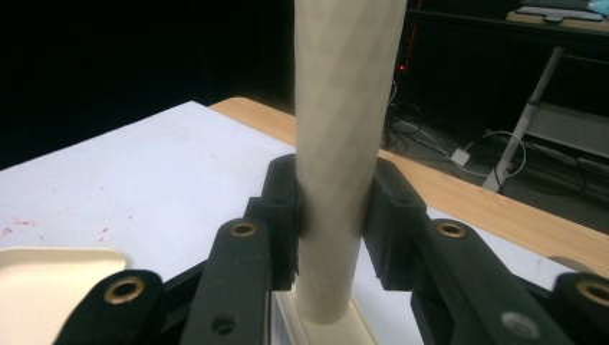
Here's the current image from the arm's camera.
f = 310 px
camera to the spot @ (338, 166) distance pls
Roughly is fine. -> 8 cm
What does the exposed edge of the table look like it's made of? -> It looks like light-coloured wood.
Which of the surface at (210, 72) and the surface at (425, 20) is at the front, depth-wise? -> the surface at (425, 20)
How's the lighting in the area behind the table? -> It's very dark back there, with much of the background close to black.
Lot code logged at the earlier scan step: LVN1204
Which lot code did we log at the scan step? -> LVN1204
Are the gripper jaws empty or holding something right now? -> They're closed around a tall cream cylinder with a faceted pattern.
